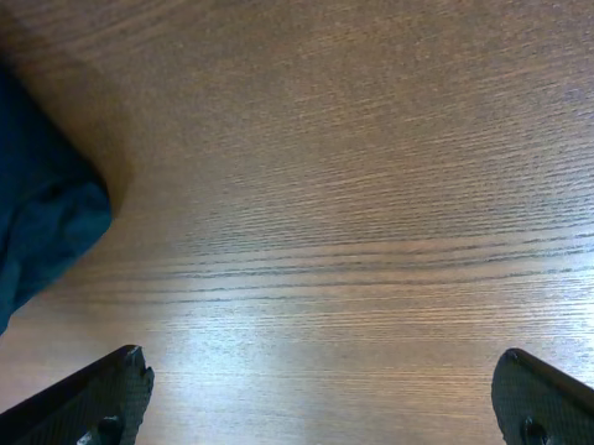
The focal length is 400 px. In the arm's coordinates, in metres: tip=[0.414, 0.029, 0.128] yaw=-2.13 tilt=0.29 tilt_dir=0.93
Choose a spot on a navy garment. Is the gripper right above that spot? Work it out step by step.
Navy garment: pixel (20, 216)
Where the gripper would land: (394, 190)
Error right in the image ≈ -0.230 m
Error up in the image ≈ -0.028 m
Image right, in the arm's axes = (cos(yaw), sin(yaw)) = (cos(-2.13), sin(-2.13)) = (-0.531, -0.848)
Image up, in the arm's axes = (-sin(yaw), cos(yaw)) = (0.848, -0.531)
Move = error right × image right + error up × image up = -0.230 × (-0.531, -0.848) + (-0.028) × (0.848, -0.531) = (0.098, 0.210) m
New position = tip + move = (0.414, 0.029) + (0.098, 0.210) = (0.512, 0.239) m
Distance to move = √(0.098² + 0.210²) = 0.232 m
Lined up (within 0.02 m)? 0.232 ≥ 0.02, so no
